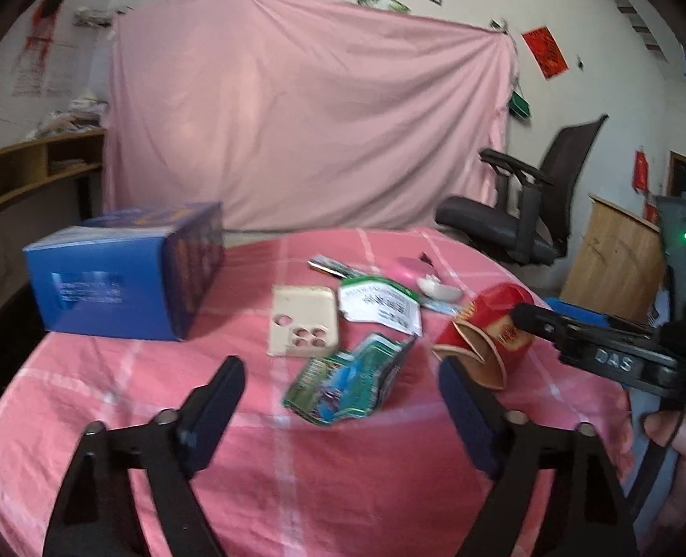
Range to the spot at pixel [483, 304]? Roughly 19.9 centimetres
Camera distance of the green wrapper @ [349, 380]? Roughly 14.3 centimetres
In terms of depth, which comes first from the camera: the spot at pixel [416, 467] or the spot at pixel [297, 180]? The spot at pixel [416, 467]
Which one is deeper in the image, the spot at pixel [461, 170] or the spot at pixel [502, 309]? The spot at pixel [461, 170]
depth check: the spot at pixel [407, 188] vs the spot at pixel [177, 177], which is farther The spot at pixel [407, 188]
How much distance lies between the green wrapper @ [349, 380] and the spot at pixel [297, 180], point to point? Roughly 108.7 centimetres
